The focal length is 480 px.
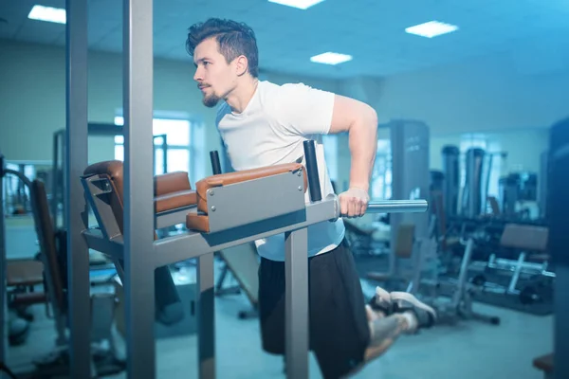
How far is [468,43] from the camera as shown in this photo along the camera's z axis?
561cm

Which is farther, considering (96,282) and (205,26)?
(96,282)

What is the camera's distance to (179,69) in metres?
1.89

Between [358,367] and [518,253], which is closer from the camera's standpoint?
[358,367]

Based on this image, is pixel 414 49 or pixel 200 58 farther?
pixel 414 49

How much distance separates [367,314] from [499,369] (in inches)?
71.6

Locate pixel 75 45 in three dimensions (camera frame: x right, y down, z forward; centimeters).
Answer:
(-57, -39, 132)

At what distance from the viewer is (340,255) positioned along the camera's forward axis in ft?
4.55

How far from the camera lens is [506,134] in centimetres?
694

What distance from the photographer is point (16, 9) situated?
400 cm

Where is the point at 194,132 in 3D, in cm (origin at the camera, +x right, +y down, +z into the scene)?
(-51, -33, 277)

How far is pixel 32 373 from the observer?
271 cm

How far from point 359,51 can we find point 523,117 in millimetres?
2825

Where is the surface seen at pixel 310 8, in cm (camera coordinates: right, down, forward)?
(19, -134, 358)

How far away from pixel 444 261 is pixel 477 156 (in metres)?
1.77

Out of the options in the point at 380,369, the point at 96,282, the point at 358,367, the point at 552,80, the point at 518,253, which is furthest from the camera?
the point at 552,80

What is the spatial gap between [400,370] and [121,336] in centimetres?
190

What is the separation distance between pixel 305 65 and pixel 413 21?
2651 millimetres

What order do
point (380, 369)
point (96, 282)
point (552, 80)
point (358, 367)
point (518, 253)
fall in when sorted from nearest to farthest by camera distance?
1. point (358, 367)
2. point (380, 369)
3. point (96, 282)
4. point (518, 253)
5. point (552, 80)

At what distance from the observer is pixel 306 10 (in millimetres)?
3576

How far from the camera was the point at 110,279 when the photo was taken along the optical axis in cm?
332

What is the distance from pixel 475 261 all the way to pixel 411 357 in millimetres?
2725

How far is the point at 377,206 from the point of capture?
119 centimetres
